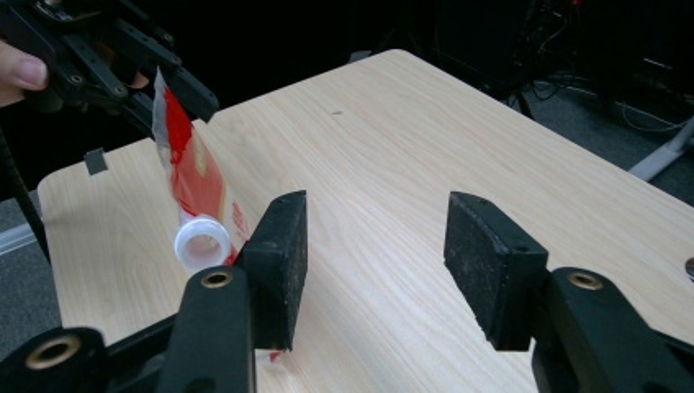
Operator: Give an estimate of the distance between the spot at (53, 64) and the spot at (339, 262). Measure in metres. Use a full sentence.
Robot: The real-world distance between the spot at (53, 64) and the spot at (339, 262) is approximately 0.266 m.
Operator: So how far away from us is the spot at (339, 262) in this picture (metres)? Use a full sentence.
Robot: Looking through the camera, the spot at (339, 262) is about 0.353 m away.
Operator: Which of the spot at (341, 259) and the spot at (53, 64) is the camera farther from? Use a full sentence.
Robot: In terms of distance to the camera, between the spot at (341, 259) and the spot at (53, 64) the larger belongs to the spot at (341, 259).
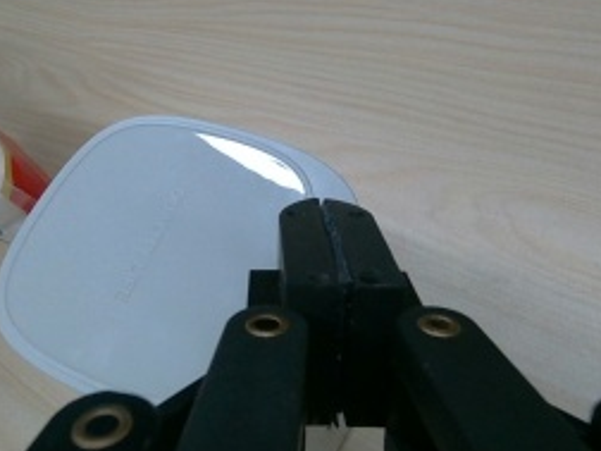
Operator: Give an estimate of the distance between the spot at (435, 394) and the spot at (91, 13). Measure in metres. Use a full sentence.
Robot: The real-world distance between the spot at (435, 394) and the spot at (91, 13) is approximately 0.447 m.
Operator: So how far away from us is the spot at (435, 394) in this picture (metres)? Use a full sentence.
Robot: Looking through the camera, the spot at (435, 394) is about 0.060 m away.
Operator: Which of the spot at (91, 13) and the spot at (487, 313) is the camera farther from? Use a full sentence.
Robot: In terms of distance to the camera, between the spot at (91, 13) and the spot at (487, 313) the larger belongs to the spot at (91, 13).
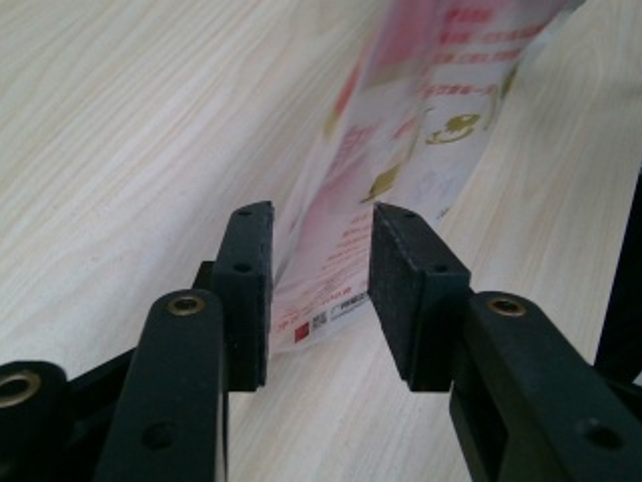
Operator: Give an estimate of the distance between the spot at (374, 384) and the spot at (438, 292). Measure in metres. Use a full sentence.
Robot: The real-world distance between the spot at (374, 384) and the spot at (438, 292) is approximately 0.147 m.
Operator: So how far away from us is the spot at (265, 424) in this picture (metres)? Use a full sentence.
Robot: Looking through the camera, the spot at (265, 424) is about 0.197 m away.
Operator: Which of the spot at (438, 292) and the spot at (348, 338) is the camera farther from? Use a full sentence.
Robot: In terms of distance to the camera, between the spot at (438, 292) and the spot at (348, 338) the larger belongs to the spot at (348, 338).
